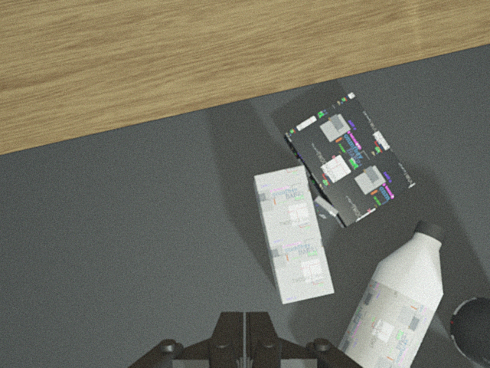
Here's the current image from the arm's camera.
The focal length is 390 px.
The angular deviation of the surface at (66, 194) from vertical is 90 degrees.
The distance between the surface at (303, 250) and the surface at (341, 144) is 13.0 cm.
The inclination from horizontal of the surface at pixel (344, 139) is 0 degrees.
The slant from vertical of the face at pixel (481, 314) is 0 degrees.
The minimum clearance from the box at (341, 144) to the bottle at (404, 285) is 3.3 cm.
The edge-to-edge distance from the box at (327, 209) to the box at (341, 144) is 0.5 cm.
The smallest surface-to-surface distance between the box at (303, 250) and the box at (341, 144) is 1.3 cm.
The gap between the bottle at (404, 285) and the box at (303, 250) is 3.9 cm.
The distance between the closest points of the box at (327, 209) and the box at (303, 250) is 0.5 cm.
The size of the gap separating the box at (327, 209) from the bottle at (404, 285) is 6.8 cm.
